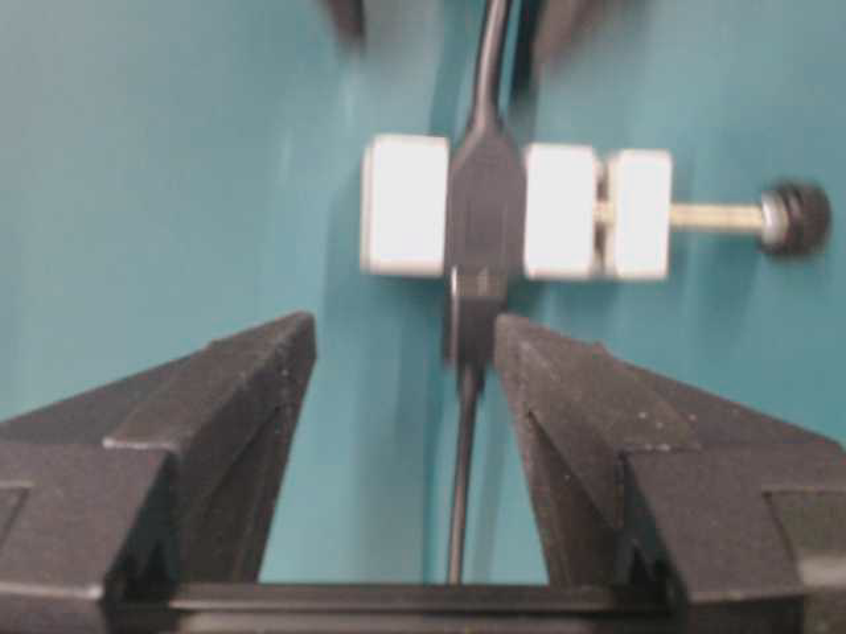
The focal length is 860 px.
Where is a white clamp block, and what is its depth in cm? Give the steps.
Position in the image: (639, 172)
Opposite edges: (635, 279), (640, 151)
Size in pixels = sqrt((640 - 635)^2 + (279 - 151)^2) = 128 px
Real size: about 2.6 cm
Distance = focal length * real size / size in pixels = 860 * 2.6 / 128 = 17.5 cm
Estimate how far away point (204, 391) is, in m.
0.101
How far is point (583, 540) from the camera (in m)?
0.110
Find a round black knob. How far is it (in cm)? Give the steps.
Position in the image: (803, 204)
Opposite edges: (796, 256), (798, 184)
Size in pixels = sqrt((798 - 796)^2 + (256 - 184)^2) = 72 px
Real size: about 1.6 cm
Distance = focal length * real size / size in pixels = 860 * 1.6 / 72 = 19.1 cm
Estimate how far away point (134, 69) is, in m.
0.179
